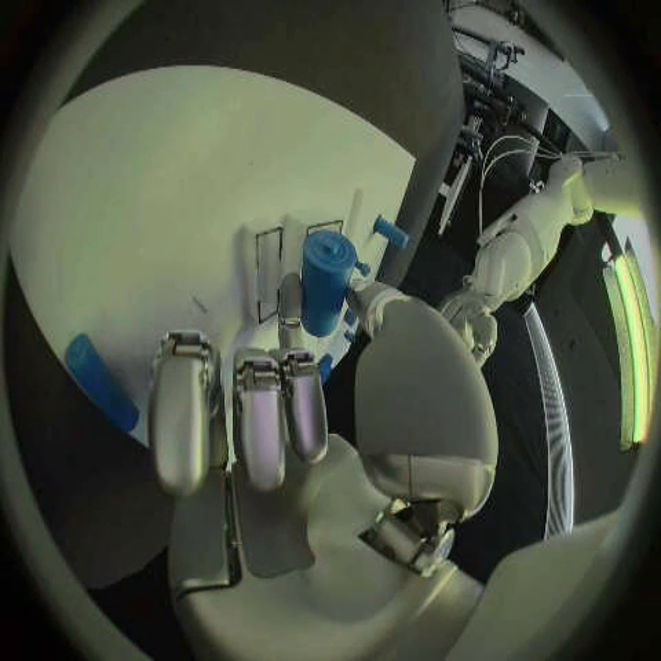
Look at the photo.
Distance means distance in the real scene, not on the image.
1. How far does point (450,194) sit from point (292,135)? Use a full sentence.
Point (292,135) and point (450,194) are 1.628 meters apart.
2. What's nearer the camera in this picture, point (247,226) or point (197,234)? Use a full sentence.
Comparing point (247,226) and point (197,234), the smaller distance from the camera belongs to point (197,234).
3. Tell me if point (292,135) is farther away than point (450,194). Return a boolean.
false
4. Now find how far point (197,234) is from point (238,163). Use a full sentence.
Measured point to point, point (238,163) and point (197,234) are 0.035 meters apart.
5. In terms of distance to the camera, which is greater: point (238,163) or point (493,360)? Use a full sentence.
Out of point (238,163) and point (493,360), the one further from the camera is point (493,360).
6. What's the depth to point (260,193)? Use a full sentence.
In camera coordinates, point (260,193) has a depth of 0.091 meters.
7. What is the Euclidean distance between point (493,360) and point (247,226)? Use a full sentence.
Going straight from point (493,360) to point (247,226) covers 1.761 meters.
